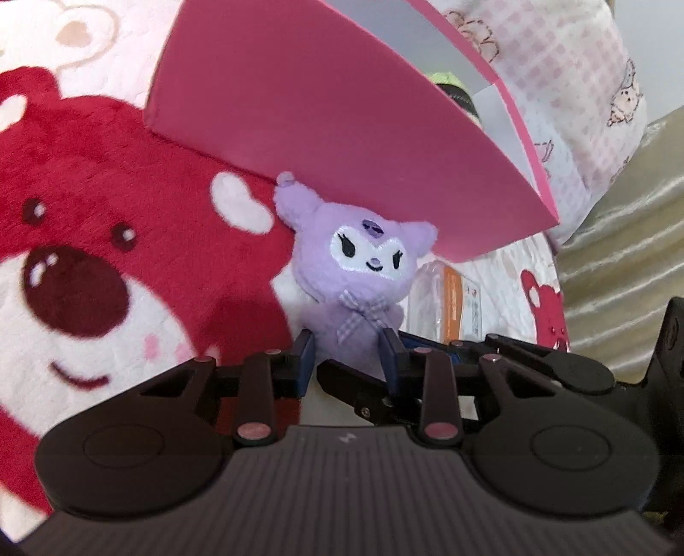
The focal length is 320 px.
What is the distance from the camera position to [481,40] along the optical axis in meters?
0.282

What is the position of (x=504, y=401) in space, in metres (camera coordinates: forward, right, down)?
(0.067, 0.039, 0.033)

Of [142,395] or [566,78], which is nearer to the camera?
[142,395]

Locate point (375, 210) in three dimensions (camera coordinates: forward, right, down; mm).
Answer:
(213, 21, -37)

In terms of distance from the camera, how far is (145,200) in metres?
0.132

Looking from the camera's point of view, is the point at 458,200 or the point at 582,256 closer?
the point at 458,200

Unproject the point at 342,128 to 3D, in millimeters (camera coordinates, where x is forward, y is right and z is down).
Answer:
(146, -1, -66)

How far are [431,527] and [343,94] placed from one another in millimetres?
147

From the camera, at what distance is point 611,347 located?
0.576 meters

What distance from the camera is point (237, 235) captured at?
0.532 feet

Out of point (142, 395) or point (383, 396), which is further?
point (383, 396)

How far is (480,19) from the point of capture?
262mm

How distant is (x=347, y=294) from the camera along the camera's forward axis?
5.87 inches

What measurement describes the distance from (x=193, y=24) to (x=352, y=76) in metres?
0.070

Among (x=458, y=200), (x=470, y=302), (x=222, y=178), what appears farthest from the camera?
(x=470, y=302)

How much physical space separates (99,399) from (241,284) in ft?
0.297

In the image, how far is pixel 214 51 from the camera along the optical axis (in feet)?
0.333

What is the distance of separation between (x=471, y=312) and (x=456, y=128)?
0.142 metres

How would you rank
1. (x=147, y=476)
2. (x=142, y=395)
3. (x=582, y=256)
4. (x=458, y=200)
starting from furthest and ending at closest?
(x=582, y=256) → (x=458, y=200) → (x=142, y=395) → (x=147, y=476)

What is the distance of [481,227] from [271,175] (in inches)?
6.19

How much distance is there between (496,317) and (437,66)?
0.279m

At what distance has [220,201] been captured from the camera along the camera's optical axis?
162mm

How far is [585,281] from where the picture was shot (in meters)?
0.719
